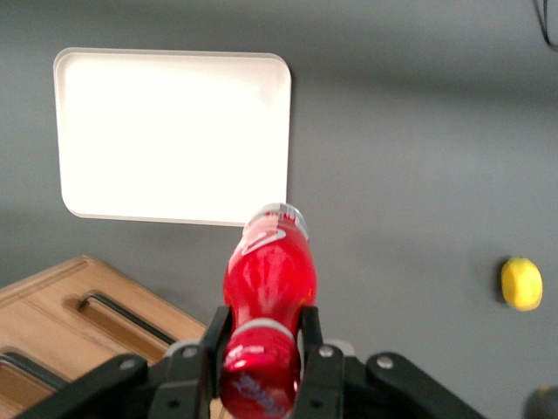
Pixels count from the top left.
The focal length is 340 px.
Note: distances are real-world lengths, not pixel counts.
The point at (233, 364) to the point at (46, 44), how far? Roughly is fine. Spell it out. Sixty-four centimetres
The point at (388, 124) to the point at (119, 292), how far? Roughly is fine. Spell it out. Fifty-one centimetres
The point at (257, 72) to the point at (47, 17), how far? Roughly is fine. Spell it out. Thirty-five centimetres
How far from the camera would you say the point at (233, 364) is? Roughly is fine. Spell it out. Eleven centimetres
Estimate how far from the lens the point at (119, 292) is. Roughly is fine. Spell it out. Fifty-five centimetres
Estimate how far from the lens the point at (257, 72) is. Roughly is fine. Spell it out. Fifty-three centimetres
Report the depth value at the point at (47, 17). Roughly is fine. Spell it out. Fifty-three centimetres
